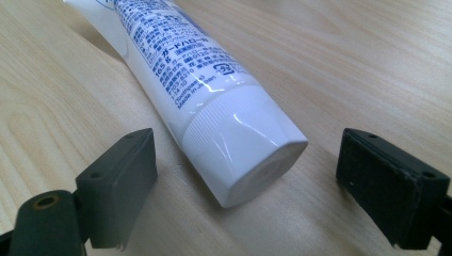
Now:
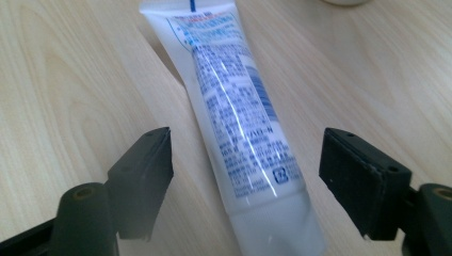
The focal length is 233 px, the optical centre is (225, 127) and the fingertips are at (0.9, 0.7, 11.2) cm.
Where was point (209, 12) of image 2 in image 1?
out of view
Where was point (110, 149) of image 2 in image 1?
[43, 140]
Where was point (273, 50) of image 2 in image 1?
[208, 17]
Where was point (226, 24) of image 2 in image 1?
out of view
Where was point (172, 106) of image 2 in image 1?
[113, 82]
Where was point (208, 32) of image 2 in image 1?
out of view
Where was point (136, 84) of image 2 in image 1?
[71, 71]
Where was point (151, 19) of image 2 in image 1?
[74, 3]
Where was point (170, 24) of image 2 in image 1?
out of view
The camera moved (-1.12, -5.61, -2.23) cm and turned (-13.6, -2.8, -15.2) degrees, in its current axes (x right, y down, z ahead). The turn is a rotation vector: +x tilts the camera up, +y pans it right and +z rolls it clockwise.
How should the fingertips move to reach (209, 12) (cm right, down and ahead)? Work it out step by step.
Same point in image 1: out of view, so can't triangulate
Estimated depth ≈ 14.4 cm
Right of the camera = (x - centre x) * depth / focal length = (209 - 225) * 14.4 / 233 = -1.0 cm
Down from the camera = (y - centre y) * depth / focal length = (12 - 127) * 14.4 / 233 = -7.1 cm
From the fingertips = (right, down, depth) - fingertips = (-1.0, -7.1, 14.4) - (0.9, 0.7, 11.2) = (-1.9, -7.8, 3.2) cm
Would the fingertips close on that exact spot? no
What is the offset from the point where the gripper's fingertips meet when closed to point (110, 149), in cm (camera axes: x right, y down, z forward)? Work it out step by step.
Same point in image 1: (43, 140)
Lens distortion: small
Corrected for the turn = (43, 140) rotated by (13.6, 2.8, 15.2) degrees = (64, 38)
Disparity in y = 38 - 149 = -111 px
Pixels from centre = 38 - 127 = -89 px
Depth = (focal length * move down - pixels from centre * move ahead) / disparity = (233 * (-5.61) - (-89) * (-2.23)) / (-111) = (-1307.13 - 198.47) / (-111) = -1505.6 / (-111) = 13.6 cm
Right of the camera = (x - centre x) * depth / focal length = (110 - 225) * 13.6 / 233 = -6.7 cm
Down from the camera = (y - centre y) * depth / focal length = (149 - 127) * 13.6 / 233 = 1.3 cm
From the fingertips = (right, down, depth) - fingertips = (-6.7, 1.3, 13.6) - (0.9, 0.7, 11.2) = (-7.6, 0.6, 2.4) cm
Would the fingertips close on that exact spot? no
